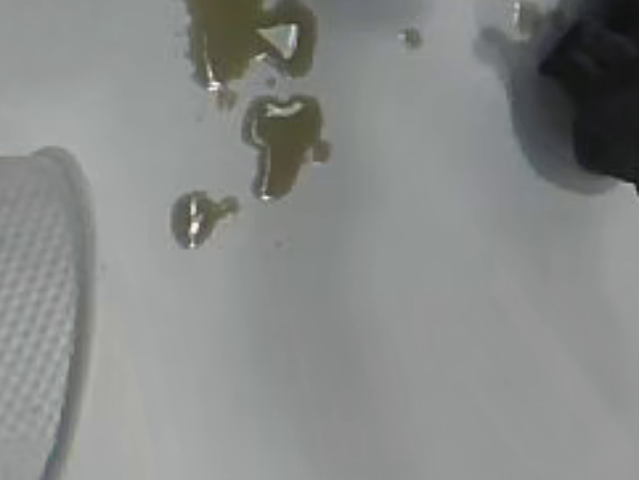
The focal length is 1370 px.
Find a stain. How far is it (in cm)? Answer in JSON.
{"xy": [282, 131], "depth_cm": 41.3}
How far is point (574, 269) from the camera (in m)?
0.496
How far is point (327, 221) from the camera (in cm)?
42.7
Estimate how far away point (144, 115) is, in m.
0.385
